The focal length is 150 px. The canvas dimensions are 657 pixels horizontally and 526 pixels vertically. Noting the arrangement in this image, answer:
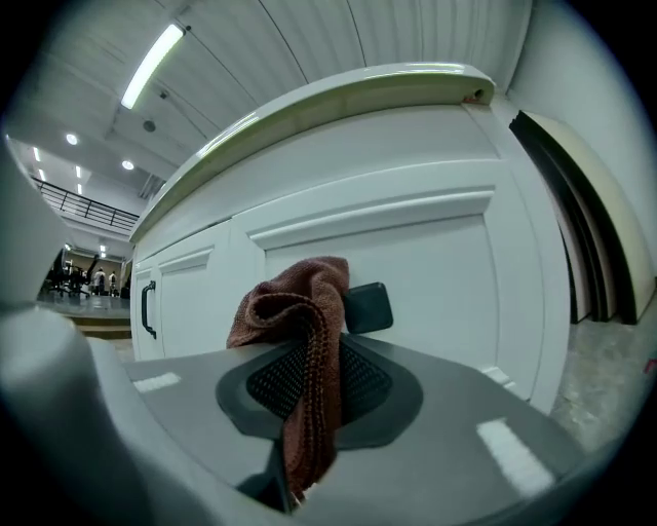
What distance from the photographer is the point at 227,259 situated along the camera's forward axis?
15.8 centimetres

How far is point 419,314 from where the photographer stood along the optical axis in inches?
3.94

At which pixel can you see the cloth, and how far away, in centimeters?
(299, 330), 9.5 centimeters

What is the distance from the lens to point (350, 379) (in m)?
0.08

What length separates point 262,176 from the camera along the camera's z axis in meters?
0.17

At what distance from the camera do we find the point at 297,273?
0.11 m

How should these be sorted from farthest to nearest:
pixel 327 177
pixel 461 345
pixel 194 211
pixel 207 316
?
1. pixel 194 211
2. pixel 207 316
3. pixel 327 177
4. pixel 461 345

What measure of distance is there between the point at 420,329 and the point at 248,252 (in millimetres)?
168

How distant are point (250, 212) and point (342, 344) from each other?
6.13 inches

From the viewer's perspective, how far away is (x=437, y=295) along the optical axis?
0.320ft

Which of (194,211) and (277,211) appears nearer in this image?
(277,211)

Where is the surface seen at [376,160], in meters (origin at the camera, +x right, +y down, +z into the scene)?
(0.044, -0.088, 0.124)

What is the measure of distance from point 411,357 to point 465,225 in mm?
104

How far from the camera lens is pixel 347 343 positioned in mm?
95

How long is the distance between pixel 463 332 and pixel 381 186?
13.0cm

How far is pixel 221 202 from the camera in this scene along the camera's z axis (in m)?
0.18

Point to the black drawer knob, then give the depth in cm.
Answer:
(369,305), 9.5 cm

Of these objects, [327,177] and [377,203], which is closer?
[377,203]

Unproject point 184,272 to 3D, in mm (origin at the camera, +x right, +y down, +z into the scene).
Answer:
(-234, 24, 198)
